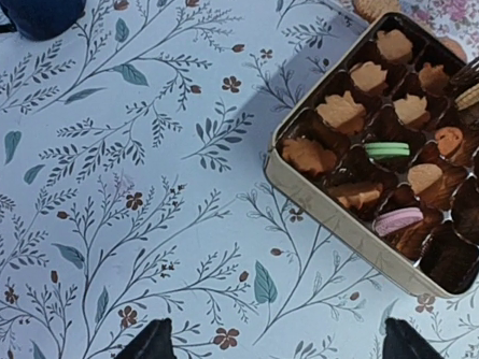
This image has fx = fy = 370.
Operator: In pixel coordinates with the origin at the top-left and y increasing downward, which has the smaller y value: the brown cookie at 343,115 or the orange cookie at 375,2?
Robot: the orange cookie
Operator: If the image is revealed gradually from the bottom up, which of the orange cookie at 375,2 or the brown cookie at 343,115 appears first?
Robot: the brown cookie
Operator: Which half of the photo would you search to find the brown cookie at 343,115, left or right?
Robot: right
